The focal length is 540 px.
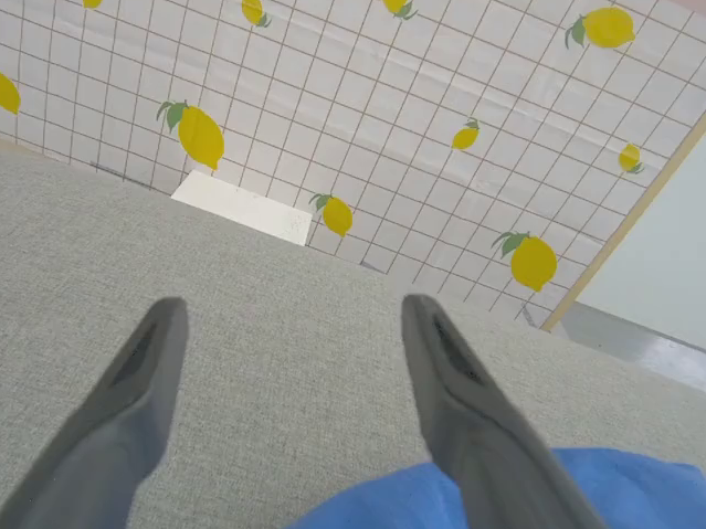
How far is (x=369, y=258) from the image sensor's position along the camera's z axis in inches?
37.72

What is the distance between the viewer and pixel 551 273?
0.96 m

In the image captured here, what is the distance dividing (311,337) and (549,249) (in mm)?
722

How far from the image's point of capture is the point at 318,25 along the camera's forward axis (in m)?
0.77

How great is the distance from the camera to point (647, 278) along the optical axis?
3.838ft

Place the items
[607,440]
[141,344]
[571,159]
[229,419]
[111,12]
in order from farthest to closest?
[571,159] > [111,12] > [607,440] > [229,419] > [141,344]

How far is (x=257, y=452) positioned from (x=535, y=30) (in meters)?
0.73

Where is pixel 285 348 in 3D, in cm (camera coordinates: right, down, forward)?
(-3.7, 4.6, 29.1)

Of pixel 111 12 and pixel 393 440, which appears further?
pixel 111 12

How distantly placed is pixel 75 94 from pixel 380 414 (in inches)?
31.61

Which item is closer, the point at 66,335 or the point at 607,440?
the point at 66,335

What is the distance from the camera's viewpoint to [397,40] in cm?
78.0

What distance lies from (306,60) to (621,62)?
0.43 meters

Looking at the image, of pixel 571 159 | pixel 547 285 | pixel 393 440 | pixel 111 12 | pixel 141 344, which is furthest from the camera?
pixel 547 285

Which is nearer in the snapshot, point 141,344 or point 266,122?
point 141,344

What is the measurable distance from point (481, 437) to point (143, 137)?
89.9 centimetres

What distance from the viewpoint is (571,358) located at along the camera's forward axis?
42.3 cm

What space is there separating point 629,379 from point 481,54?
1.713 ft

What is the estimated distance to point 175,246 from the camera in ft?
1.11

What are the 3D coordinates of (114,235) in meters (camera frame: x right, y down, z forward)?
(-0.151, -0.019, 0.324)

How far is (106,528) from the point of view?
0.07 metres

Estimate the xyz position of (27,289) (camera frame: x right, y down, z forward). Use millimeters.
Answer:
(-169, 13, 258)

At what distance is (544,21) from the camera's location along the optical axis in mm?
765
